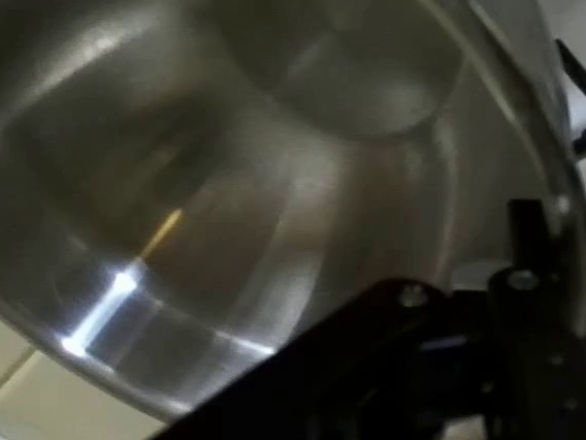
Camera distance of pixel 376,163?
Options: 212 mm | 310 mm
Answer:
212 mm
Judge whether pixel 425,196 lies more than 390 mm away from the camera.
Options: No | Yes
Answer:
No
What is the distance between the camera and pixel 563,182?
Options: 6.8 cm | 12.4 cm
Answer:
12.4 cm
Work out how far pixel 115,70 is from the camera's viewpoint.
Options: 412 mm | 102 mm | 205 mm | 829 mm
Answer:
205 mm
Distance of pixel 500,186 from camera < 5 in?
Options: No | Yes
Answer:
No
